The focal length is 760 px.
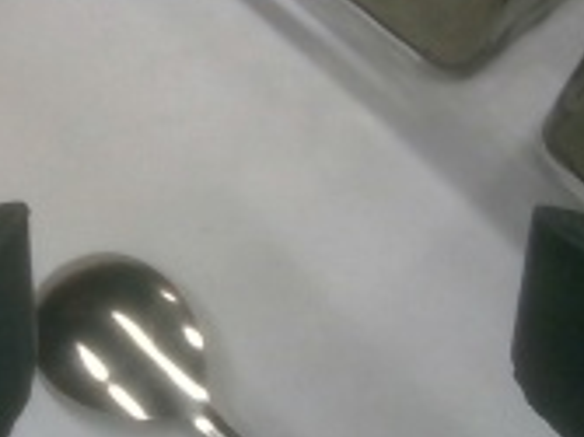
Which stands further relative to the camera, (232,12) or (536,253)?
(232,12)

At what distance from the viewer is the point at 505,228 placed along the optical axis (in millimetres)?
203

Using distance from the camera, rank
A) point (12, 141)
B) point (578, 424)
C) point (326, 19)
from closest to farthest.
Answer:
1. point (578, 424)
2. point (12, 141)
3. point (326, 19)

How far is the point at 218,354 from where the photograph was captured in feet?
0.60

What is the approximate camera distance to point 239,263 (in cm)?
19.5

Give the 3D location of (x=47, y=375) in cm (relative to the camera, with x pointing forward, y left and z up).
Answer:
(17.9, 5.9, -3.8)

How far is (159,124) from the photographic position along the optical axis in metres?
0.21

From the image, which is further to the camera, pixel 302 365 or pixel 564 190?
pixel 564 190

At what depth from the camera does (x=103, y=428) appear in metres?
0.17

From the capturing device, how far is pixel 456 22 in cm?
20.6

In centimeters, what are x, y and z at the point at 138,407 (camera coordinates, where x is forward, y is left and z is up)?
(17.7, 3.6, -4.4)

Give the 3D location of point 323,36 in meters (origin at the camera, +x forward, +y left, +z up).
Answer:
(0.230, -0.009, 0.055)

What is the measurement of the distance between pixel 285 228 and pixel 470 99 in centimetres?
6.7

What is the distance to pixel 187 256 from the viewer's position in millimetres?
195

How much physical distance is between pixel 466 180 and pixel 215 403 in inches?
3.51

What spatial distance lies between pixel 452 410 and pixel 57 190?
11.5 centimetres

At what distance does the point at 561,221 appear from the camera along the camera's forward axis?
0.10 metres

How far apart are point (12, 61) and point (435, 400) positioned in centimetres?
15.3

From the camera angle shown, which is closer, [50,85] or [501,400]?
[501,400]

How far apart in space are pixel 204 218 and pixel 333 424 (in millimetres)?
62

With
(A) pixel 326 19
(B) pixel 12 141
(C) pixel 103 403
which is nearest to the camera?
(C) pixel 103 403

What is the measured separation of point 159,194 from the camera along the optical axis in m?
0.20

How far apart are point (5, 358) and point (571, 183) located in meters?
0.17
